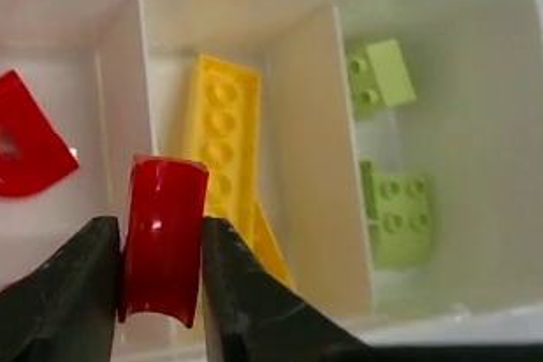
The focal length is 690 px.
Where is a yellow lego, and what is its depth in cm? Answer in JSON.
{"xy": [220, 125], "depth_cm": 30.8}
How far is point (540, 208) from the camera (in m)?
0.293
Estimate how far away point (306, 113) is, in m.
0.307
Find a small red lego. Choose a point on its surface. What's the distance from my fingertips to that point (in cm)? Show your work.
Where the fingertips would meet: at (168, 232), depth ≈ 14.9 cm
Small red lego: at (166, 187), depth ≈ 14.1 cm
Forward = object depth - fingertip depth = 14.1 - 14.9 = -0.8 cm
Right of the fingertips ≈ 0.0 cm
Down from the fingertips ≈ -1.0 cm
Distance = sqrt(forward^2 + right^2 + down^2) = sqrt((-0.8)^2 + 0.0^2 + (-1.0)^2) = 1.3 cm
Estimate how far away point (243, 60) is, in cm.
33.2
